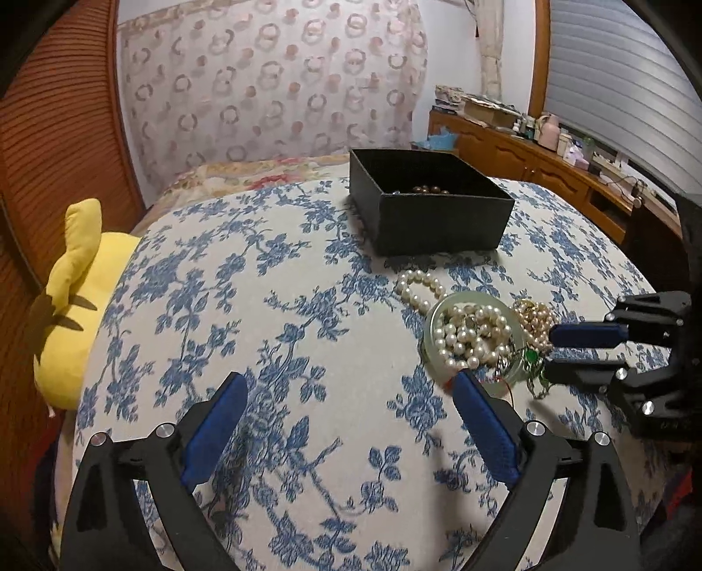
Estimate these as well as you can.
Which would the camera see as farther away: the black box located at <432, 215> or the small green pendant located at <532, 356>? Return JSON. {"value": "black box"}
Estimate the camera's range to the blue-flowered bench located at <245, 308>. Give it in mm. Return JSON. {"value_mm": 181}
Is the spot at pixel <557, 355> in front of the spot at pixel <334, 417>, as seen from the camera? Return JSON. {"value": false}
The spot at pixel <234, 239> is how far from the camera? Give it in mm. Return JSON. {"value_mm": 241}
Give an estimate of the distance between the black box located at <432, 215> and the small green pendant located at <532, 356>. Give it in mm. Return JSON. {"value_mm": 127}
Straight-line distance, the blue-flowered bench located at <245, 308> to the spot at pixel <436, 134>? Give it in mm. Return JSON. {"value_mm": 2324}
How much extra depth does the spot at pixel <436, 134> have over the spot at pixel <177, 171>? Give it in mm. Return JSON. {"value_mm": 279}
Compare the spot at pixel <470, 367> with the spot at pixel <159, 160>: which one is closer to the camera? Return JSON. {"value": "spot at pixel <470, 367>"}
